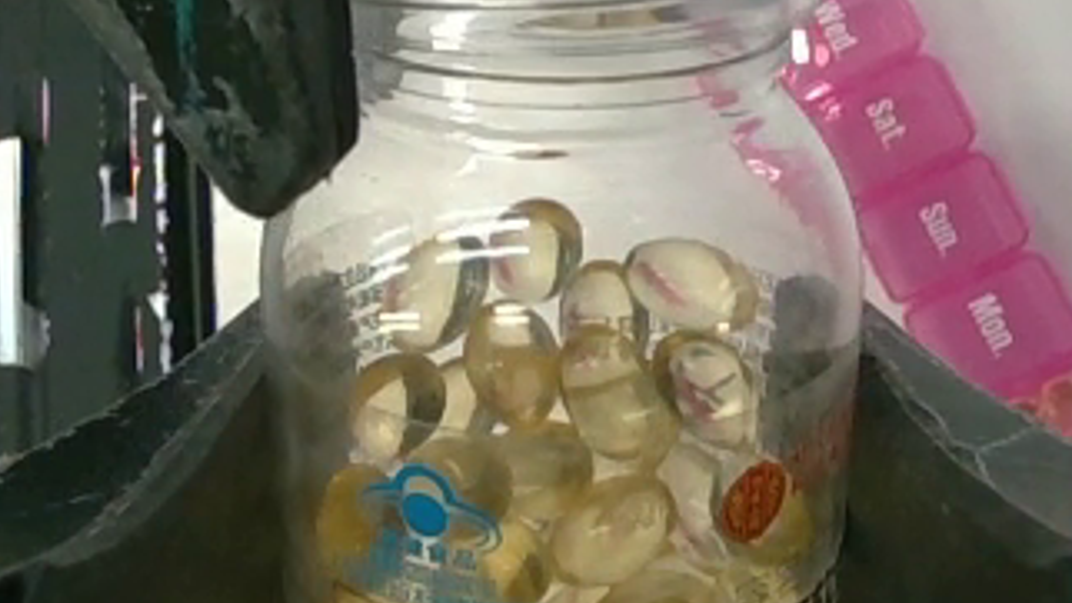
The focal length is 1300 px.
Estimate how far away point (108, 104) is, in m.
0.40
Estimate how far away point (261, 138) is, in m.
0.09
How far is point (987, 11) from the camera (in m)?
0.36
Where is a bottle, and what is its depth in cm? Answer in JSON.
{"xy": [564, 308], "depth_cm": 8.7}
